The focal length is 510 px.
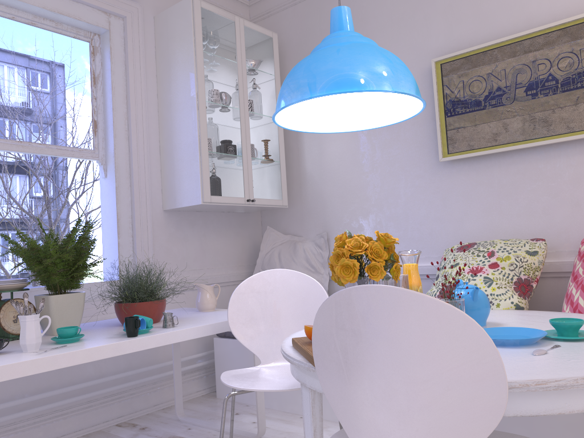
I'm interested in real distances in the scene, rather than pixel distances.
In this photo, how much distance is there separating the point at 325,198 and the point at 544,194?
1.45 m

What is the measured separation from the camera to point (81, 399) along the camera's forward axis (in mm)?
2727

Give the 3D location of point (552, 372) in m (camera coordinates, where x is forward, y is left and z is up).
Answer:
(1.07, -0.55, -0.33)

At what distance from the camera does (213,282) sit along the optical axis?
3.57 metres

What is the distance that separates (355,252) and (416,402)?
0.66m

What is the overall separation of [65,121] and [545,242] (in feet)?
9.08

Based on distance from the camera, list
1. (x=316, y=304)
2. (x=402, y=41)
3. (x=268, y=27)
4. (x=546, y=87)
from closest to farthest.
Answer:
(x=316, y=304)
(x=546, y=87)
(x=402, y=41)
(x=268, y=27)

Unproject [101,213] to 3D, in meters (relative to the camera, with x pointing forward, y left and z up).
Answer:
(3.21, 1.21, 0.03)

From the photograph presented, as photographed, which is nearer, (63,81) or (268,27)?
(63,81)

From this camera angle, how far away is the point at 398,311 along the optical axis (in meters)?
0.97

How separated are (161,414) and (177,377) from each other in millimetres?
293

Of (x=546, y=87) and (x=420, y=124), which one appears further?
(x=420, y=124)

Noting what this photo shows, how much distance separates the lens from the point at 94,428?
2.77 meters

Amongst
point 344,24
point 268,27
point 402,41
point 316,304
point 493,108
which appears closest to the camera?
point 344,24

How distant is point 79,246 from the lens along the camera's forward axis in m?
2.25

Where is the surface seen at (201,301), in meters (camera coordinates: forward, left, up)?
(2.72, 0.49, -0.45)

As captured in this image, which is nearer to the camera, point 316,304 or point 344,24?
point 344,24

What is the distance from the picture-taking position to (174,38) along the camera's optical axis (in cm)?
326

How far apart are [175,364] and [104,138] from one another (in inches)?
57.5

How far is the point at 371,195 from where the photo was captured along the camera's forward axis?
341cm

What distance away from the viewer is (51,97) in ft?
9.71

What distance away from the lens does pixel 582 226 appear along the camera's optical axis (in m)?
2.61

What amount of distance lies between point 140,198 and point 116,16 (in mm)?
1174
